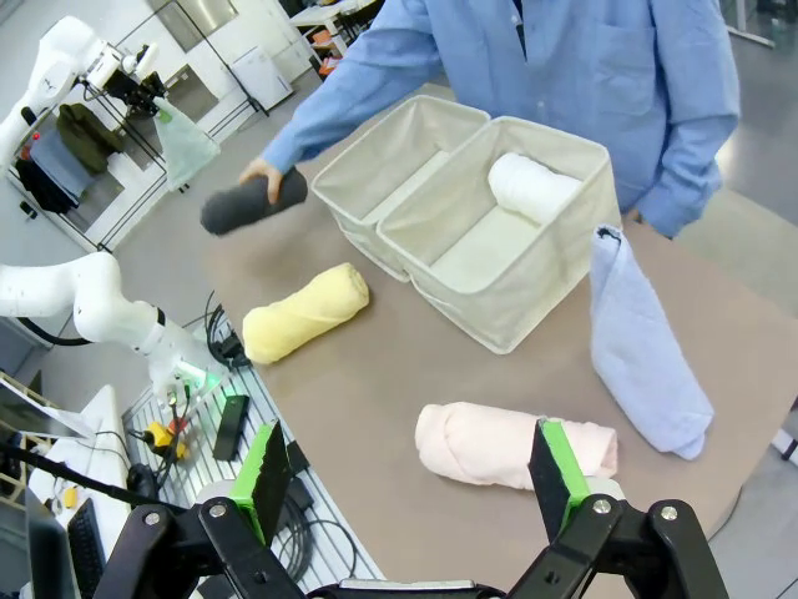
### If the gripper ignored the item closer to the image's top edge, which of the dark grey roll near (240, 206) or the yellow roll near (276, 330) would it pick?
the yellow roll

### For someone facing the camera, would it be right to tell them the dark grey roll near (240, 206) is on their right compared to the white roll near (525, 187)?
yes

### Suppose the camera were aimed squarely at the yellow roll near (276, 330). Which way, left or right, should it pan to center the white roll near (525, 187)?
right

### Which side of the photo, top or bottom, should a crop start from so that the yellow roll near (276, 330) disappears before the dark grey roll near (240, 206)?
bottom

